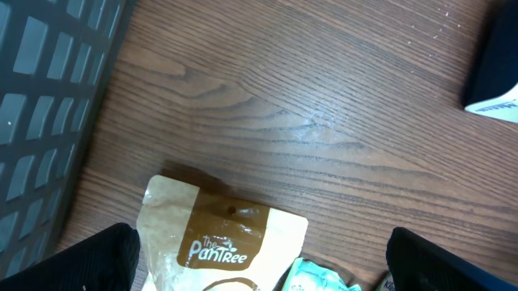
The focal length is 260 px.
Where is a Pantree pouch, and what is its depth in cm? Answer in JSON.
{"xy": [222, 242], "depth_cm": 22.8}
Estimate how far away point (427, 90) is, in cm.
25.9
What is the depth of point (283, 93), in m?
0.251
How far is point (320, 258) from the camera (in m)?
0.270
